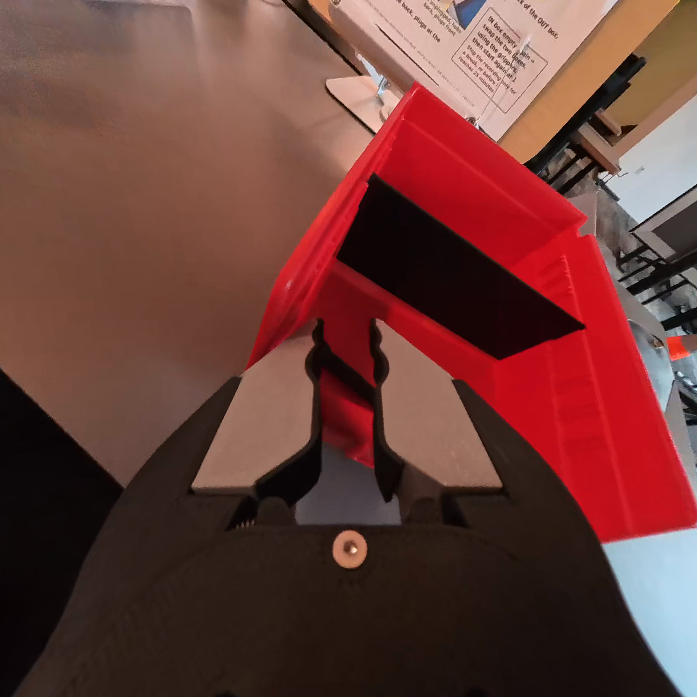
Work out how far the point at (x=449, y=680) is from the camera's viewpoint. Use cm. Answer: 3.7 centimetres.
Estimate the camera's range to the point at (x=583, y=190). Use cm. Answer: 452.5 centimetres.
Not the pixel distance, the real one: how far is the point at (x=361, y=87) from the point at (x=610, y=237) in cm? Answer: 504.5 centimetres.
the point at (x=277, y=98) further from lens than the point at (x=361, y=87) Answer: No.
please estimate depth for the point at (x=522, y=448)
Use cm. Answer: 7.2 centimetres.
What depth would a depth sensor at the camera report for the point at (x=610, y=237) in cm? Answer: 392.6 centimetres.
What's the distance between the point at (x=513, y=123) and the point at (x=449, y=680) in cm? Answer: 43.7 centimetres.
